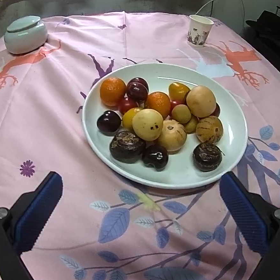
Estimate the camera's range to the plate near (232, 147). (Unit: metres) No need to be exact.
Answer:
Its depth is about 0.27 metres.
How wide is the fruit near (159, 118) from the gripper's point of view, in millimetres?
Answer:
It's about 38 millimetres across.
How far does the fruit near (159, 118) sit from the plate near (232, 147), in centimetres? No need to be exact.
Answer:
Just about 13 centimetres.
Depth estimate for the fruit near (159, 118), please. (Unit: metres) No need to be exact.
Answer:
The depth is 0.24 metres.
